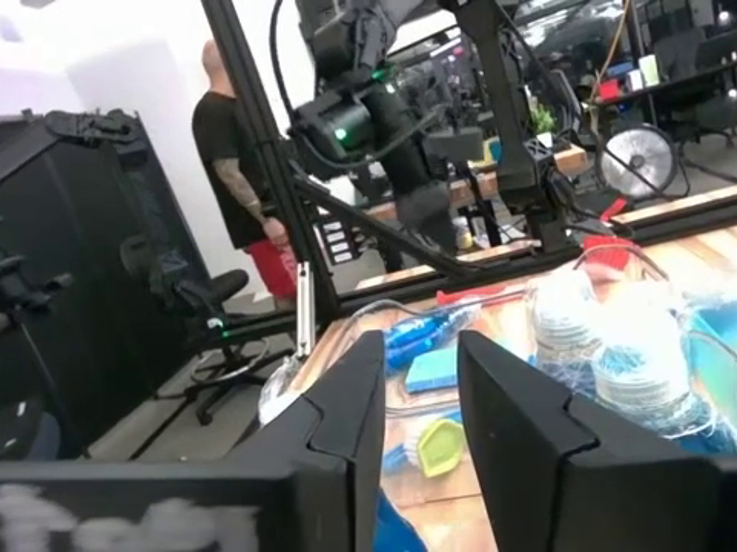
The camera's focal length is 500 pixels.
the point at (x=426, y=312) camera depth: 67.3 cm
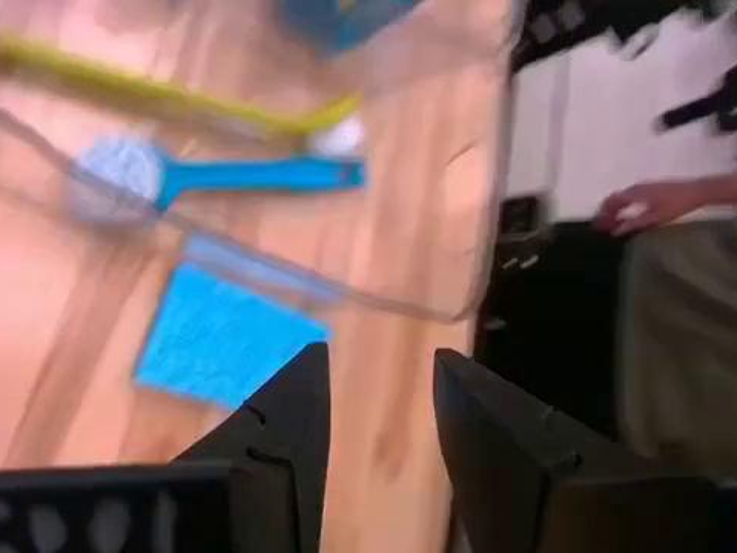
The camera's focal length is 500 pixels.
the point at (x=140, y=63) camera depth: 26.1 cm
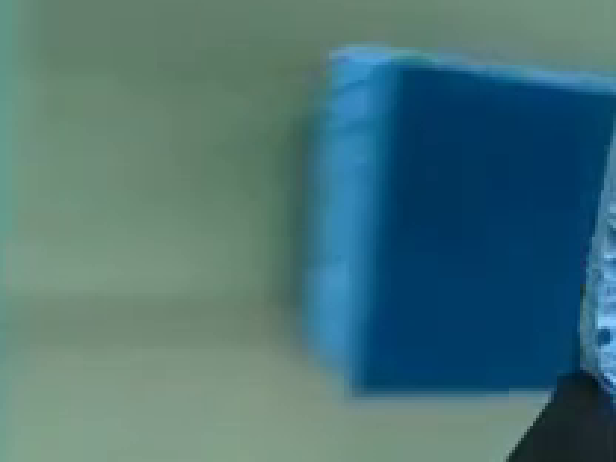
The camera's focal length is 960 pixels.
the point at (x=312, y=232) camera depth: 22.8 cm
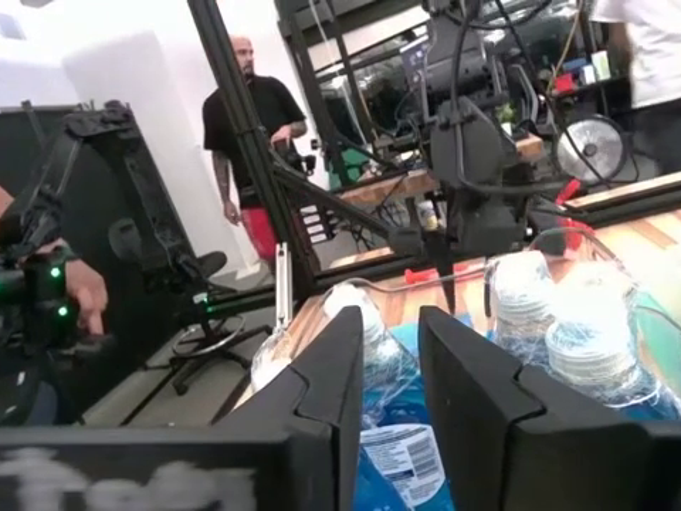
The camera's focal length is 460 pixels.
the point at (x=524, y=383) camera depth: 6.8 cm
